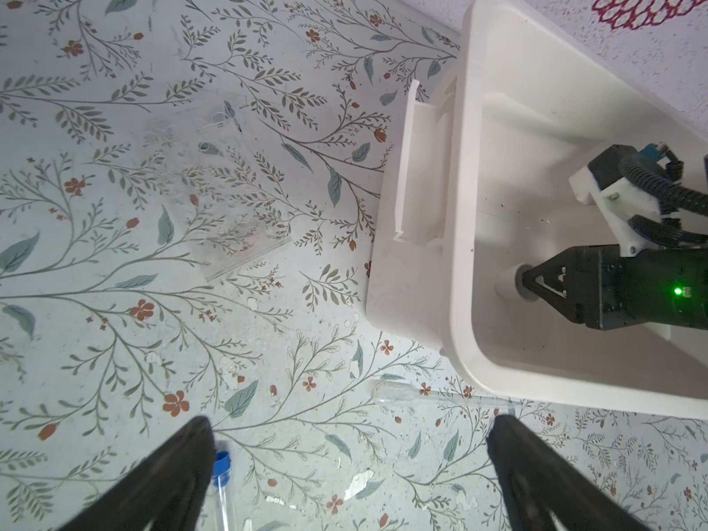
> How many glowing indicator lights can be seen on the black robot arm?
Just one.
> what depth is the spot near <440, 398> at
328 millimeters
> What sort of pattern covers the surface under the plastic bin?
It has a botanical pattern of winding stems, leaves and small flowers on a pale background.
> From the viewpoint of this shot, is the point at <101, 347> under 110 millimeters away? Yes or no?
No
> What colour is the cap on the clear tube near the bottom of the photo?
The cap is blue.
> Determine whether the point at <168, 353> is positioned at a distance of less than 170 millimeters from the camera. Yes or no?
No
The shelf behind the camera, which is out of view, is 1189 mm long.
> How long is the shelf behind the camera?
The shelf behind the camera is 1189 mm long.
